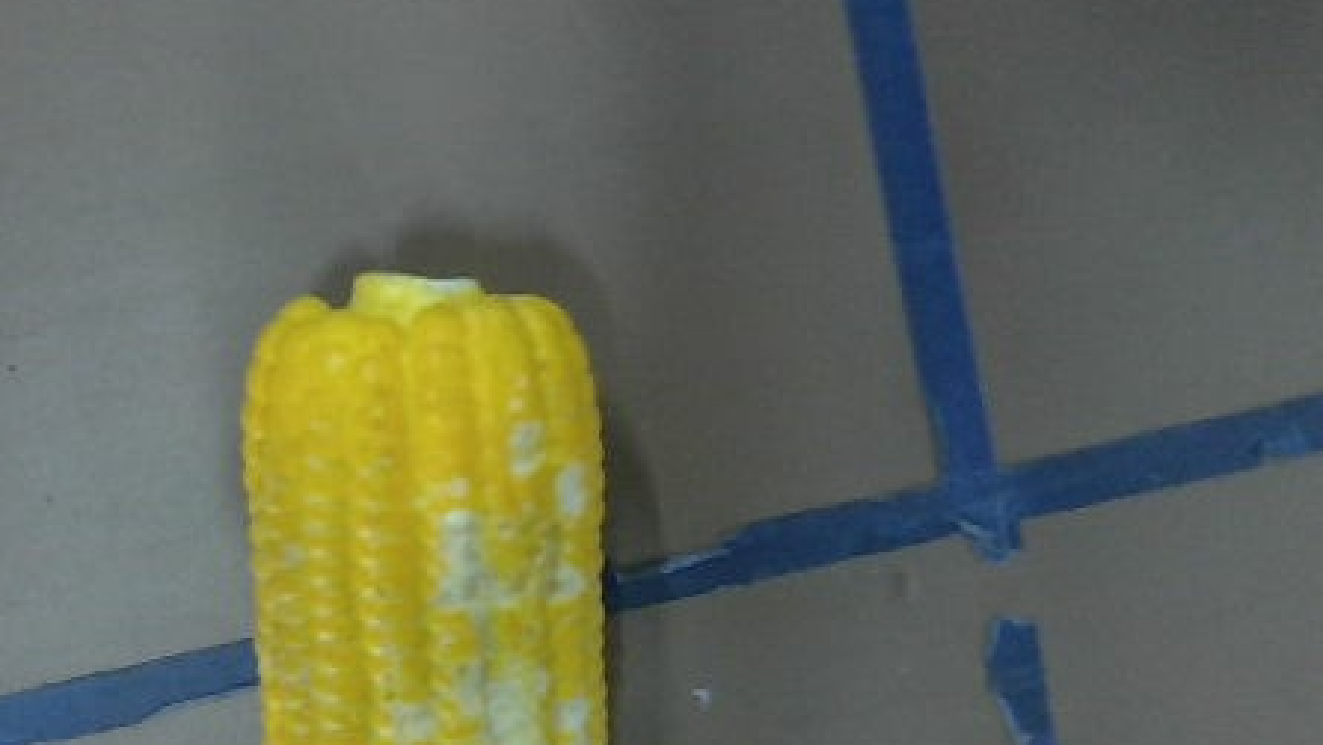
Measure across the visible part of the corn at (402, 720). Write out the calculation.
Real span: about 5.0 cm
Edges: (265, 722), (603, 718)
Apparent span = sqrt((603 - 265)^2 + (722 - 718)^2) = 338 px
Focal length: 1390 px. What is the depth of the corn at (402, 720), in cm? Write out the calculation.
Distance = focal length * real span / apparent span = 1390 * 5.0 / 338 = 20.6 cm
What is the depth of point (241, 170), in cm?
21.7
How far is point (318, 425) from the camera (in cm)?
19.2
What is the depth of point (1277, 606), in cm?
23.9
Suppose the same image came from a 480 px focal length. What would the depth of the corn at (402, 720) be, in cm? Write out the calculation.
Distance = focal length * real span / apparent span = 480 * 5.0 / 338 = 7.1 cm
